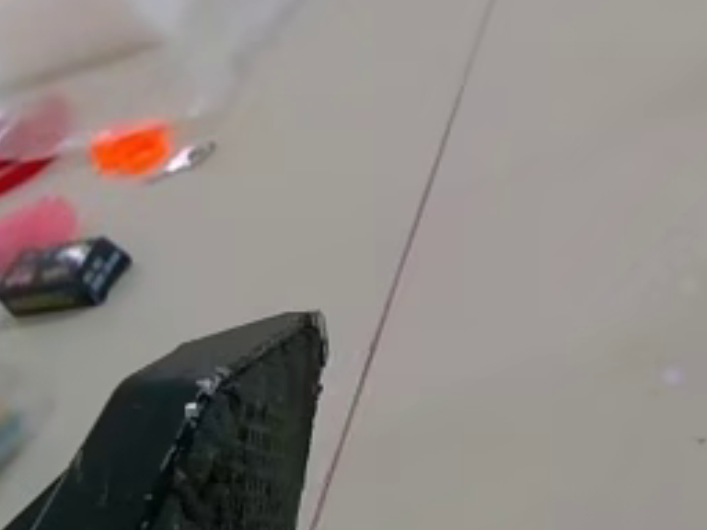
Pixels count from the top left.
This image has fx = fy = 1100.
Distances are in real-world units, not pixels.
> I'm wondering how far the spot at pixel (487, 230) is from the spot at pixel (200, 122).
about 227 mm
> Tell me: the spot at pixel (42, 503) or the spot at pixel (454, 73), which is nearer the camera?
the spot at pixel (42, 503)
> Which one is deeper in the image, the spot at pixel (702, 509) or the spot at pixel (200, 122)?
the spot at pixel (200, 122)
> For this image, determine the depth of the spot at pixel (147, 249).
about 471 mm
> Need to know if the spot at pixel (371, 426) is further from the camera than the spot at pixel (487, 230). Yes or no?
no
